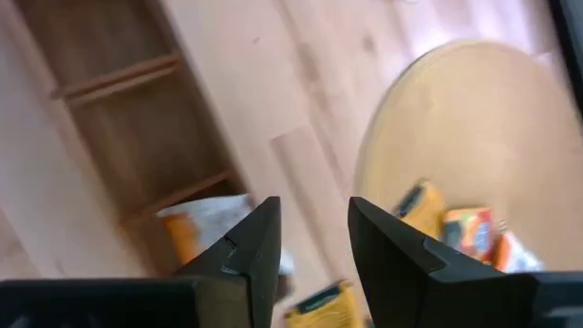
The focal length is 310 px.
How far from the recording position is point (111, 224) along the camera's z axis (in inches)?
8.27

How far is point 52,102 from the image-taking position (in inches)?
7.81

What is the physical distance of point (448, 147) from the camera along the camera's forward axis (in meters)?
0.32

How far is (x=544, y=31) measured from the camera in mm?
377

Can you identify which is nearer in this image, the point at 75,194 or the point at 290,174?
the point at 75,194

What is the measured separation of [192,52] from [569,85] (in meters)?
0.46

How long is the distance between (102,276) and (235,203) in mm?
105

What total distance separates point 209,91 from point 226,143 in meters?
0.04

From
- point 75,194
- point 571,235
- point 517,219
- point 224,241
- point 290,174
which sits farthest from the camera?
point 571,235

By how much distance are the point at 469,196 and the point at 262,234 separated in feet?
1.05

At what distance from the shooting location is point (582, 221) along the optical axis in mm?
398

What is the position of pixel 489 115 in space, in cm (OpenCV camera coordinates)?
(22.0, -5.4, 33.9)

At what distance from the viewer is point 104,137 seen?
20.6 cm

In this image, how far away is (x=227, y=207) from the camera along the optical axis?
197mm

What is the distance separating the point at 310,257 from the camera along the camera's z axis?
263mm

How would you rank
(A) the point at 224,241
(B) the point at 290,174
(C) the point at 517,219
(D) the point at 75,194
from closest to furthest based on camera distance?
(A) the point at 224,241, (D) the point at 75,194, (B) the point at 290,174, (C) the point at 517,219

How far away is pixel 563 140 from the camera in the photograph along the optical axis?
0.39 meters

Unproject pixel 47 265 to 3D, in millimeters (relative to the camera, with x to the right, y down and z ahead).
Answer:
(-156, 65, 197)

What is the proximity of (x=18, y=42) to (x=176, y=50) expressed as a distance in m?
0.09

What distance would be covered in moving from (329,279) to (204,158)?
148 mm

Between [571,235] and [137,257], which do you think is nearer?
[137,257]

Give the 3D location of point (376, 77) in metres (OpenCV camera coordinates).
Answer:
(0.080, -0.081, 0.288)
